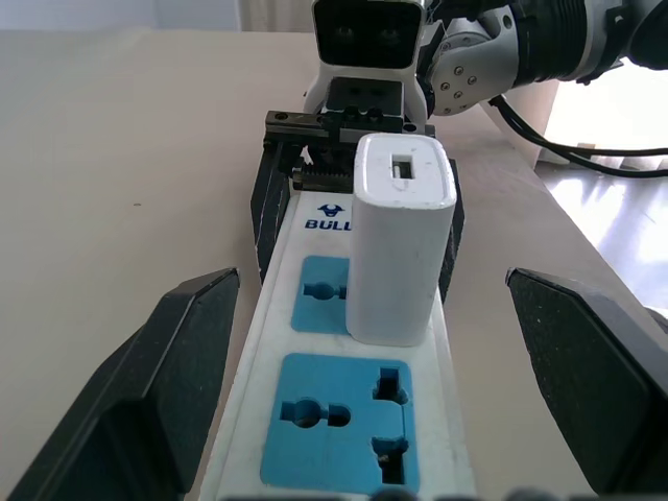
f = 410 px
How far away from the viewer does pixel (221, 424) sit (inches)? Format: JSON
=> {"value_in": 4}
Find the distance between pixel (580, 455) and the camera. (Unit: inches) Format: JSON
=> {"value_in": 3}
Where along the depth axis is pixel (624, 323), counting from the camera (inches)? Format: JSON
=> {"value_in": 3}
How much distance separates the camera from pixel (388, 362) (inches)? Format: JSON
=> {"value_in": 4}
Pixel (420, 184): more than 2 in from the lens or not? Format: JSON
=> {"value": true}
Give me the depth of pixel (219, 383). (Unit: inches) Format: JSON
=> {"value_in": 4}
If I drew a straight line from the white charger at (402, 245) to pixel (580, 455), how long would it be (inches)? Format: JSON
=> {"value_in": 2}
What is the distance between the camera and the white charger at (402, 245) (inches)? Format: JSON
=> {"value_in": 4}
